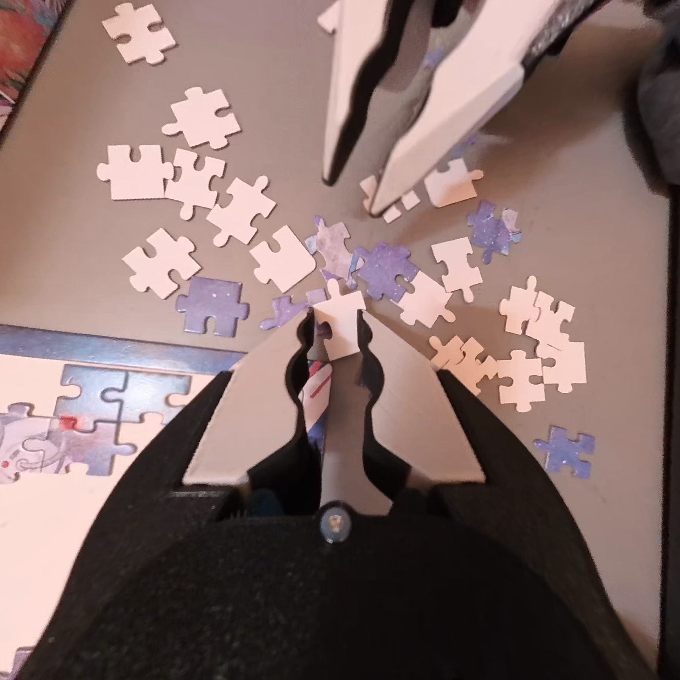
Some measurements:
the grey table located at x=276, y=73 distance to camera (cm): 17.7
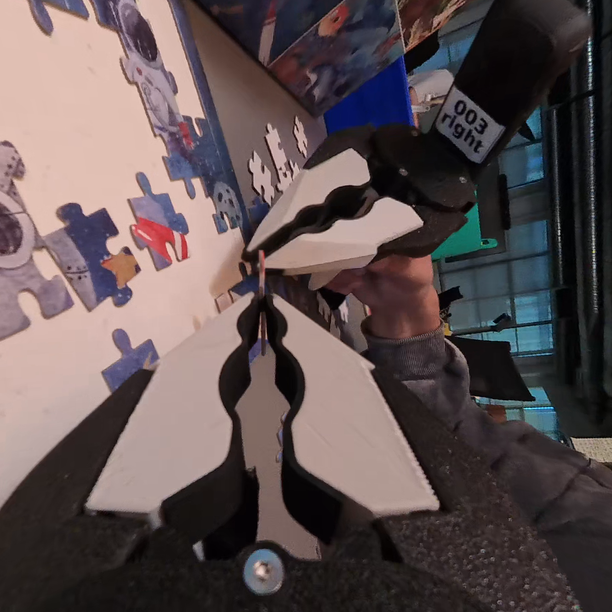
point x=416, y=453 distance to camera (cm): 7.4
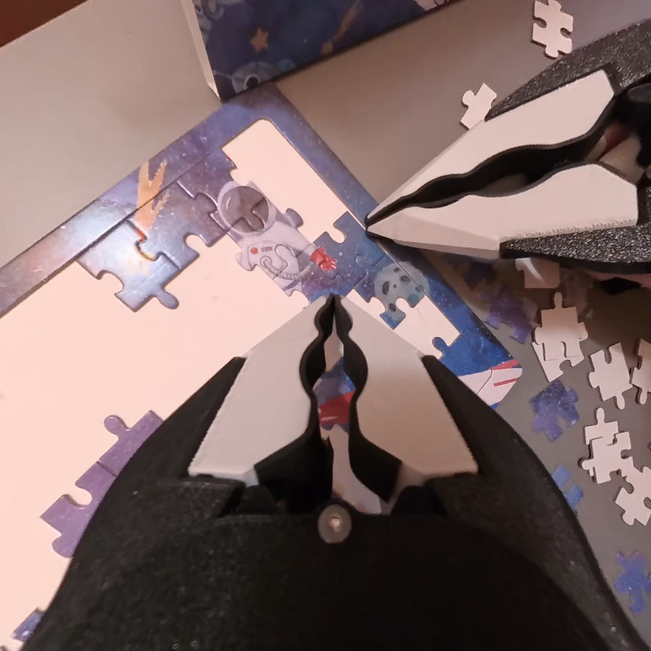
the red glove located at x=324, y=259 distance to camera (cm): 15.6
